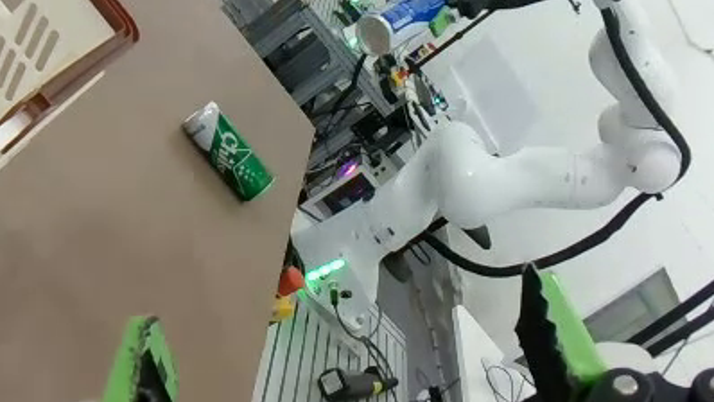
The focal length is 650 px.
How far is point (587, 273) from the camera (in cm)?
364.7
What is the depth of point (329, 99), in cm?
308.1
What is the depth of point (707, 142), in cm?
353.3
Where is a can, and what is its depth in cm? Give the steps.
Pixel: (230, 155)
Edge pixels: (196, 111), (261, 195)
Span in the image = √((261 − 196)² + (195 − 111)²) = 106 px
Actual span ≈ 13.8 cm
Distance = focal length × actual span ÷ span in the image = 650 × 13.8 ÷ 106 = 84.6 cm
